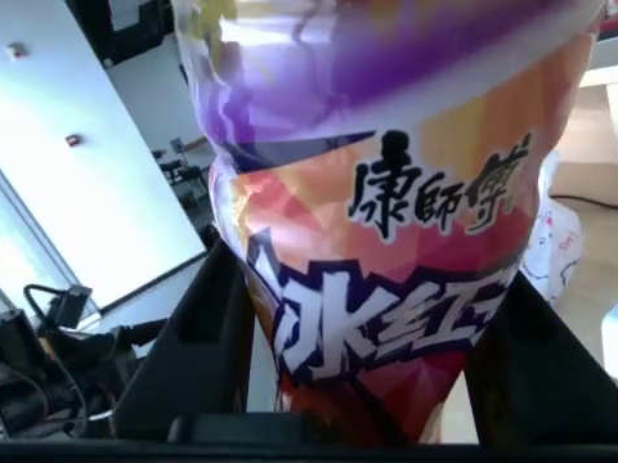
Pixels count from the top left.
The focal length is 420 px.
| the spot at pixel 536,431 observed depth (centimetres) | 7 |
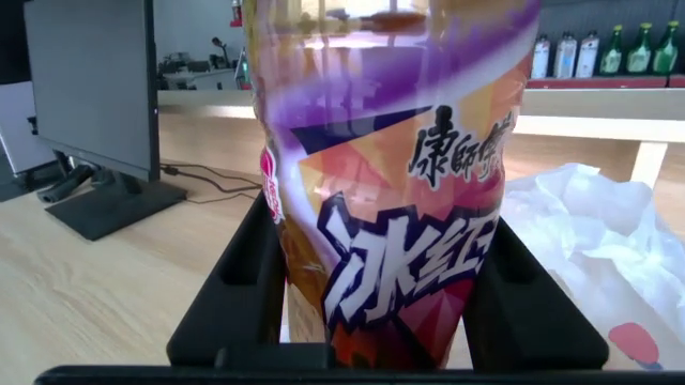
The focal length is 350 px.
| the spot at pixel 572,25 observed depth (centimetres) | 155 |
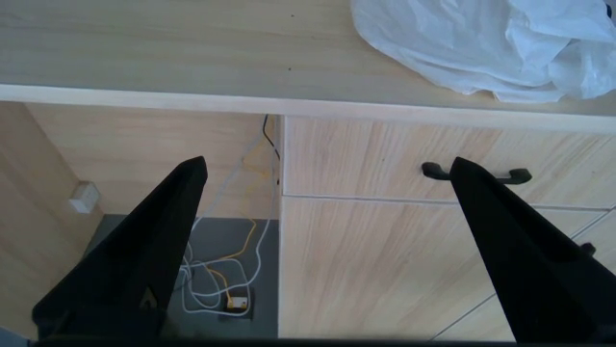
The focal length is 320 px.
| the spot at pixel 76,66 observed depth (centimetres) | 32 |
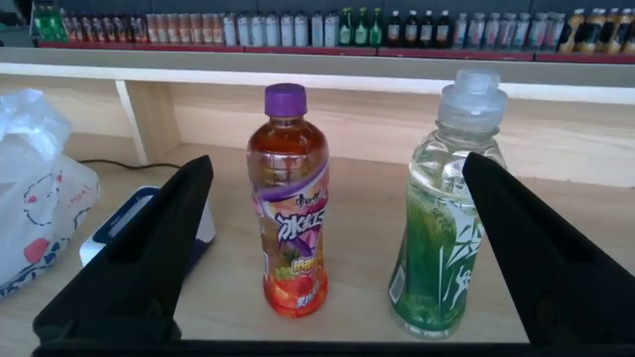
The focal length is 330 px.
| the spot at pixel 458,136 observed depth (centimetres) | 21 |
